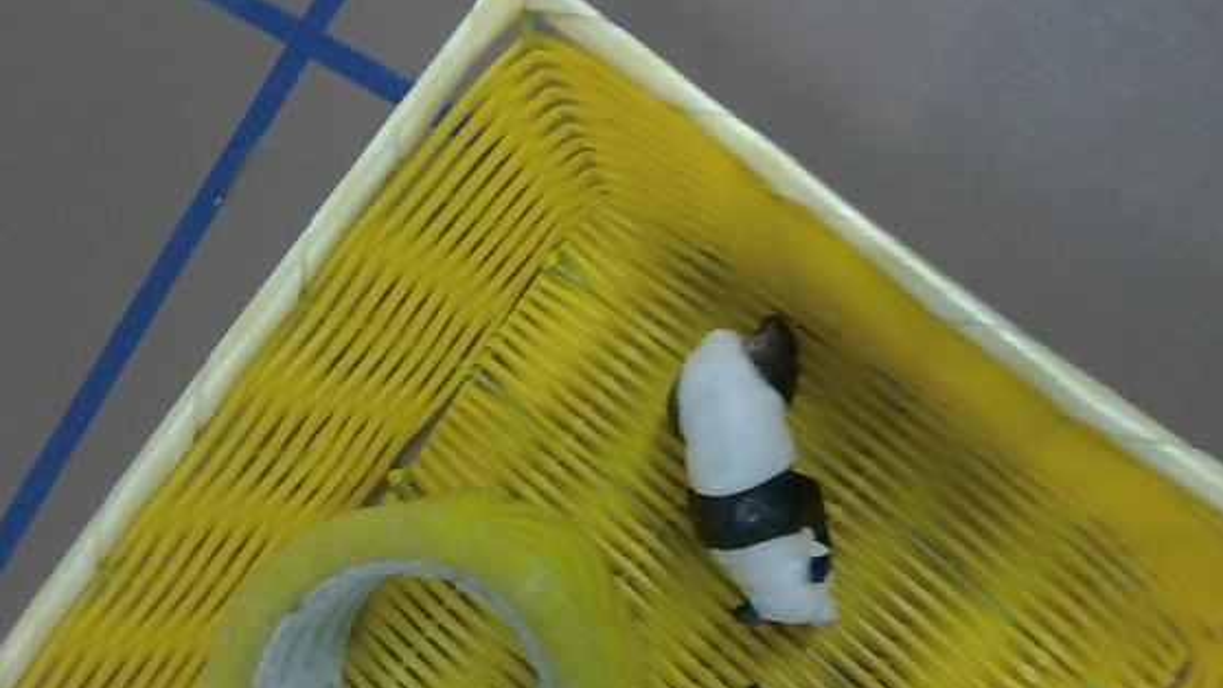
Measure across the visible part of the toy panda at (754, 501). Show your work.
Actual size ≈ 8.0 cm
Edge pixels: (724, 328), (776, 622)
Size in pixels = √((776 − 724)² + (622 − 328)²) = 299 px
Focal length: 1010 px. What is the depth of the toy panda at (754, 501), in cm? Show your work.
Depth = focal length × actual size / size in pixels = 1010 × 8.0 / 299 = 27.0 cm
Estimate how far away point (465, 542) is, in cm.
26.3
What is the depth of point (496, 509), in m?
0.28
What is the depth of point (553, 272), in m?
0.32
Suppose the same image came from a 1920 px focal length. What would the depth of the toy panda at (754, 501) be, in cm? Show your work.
Depth = focal length × actual size / size in pixels = 1920 × 8.0 / 299 = 51.4 cm
